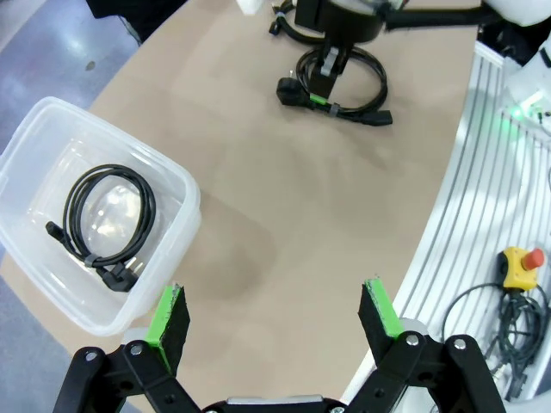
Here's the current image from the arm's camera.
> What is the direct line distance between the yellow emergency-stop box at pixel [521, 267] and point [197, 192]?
0.601 meters
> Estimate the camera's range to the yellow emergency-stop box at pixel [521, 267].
0.470 meters
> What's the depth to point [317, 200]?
0.426 meters
